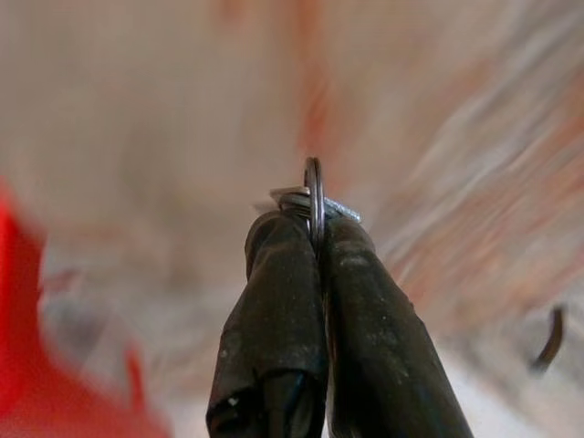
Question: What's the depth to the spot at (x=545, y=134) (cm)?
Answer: 20.7 centimetres

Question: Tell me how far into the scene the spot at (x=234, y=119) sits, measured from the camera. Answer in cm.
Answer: 14.3 centimetres

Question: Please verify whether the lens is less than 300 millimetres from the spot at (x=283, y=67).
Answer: yes

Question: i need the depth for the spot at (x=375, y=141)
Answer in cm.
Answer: 17.4 centimetres

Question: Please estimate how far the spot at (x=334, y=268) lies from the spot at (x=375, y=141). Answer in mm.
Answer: 118 millimetres

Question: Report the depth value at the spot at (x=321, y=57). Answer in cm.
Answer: 13.3 centimetres

